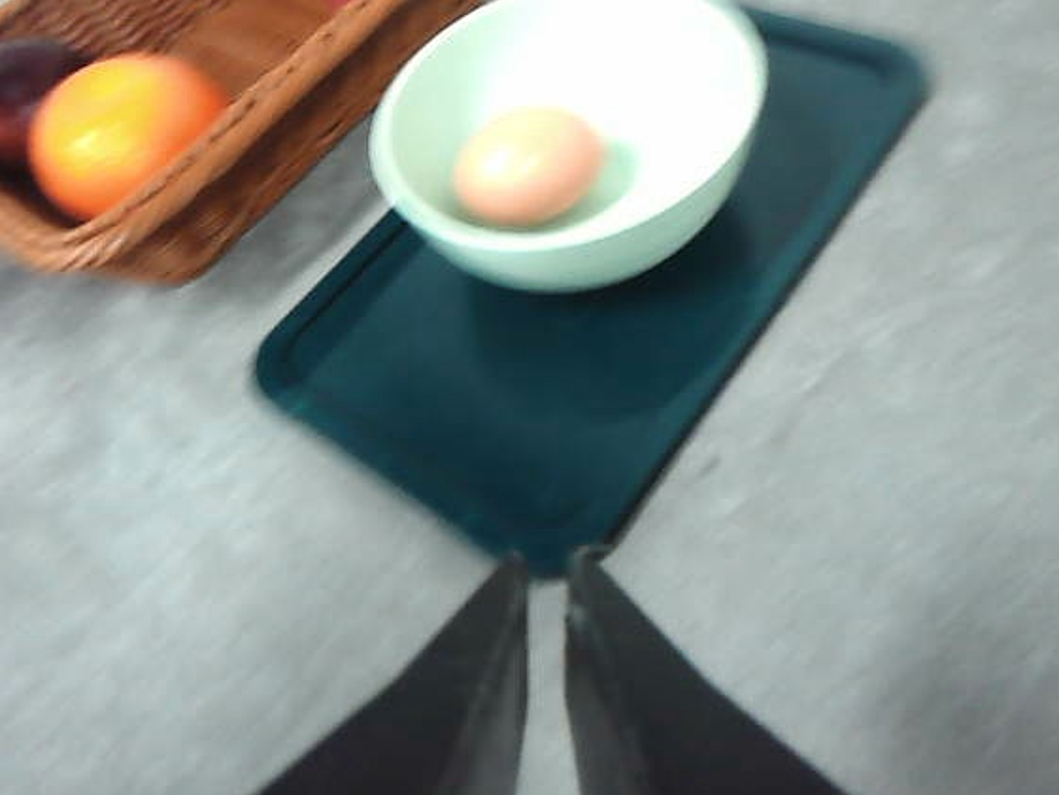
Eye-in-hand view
If the two objects switched spots, which would shift left in the camera's view, the egg at <531, 165> or the orange at <123, 114>?
=> The egg.
If the orange at <123, 114> were pushed toward the right edge of the photo, would it get horizontally farther from the egg at <531, 165>?
=> No.
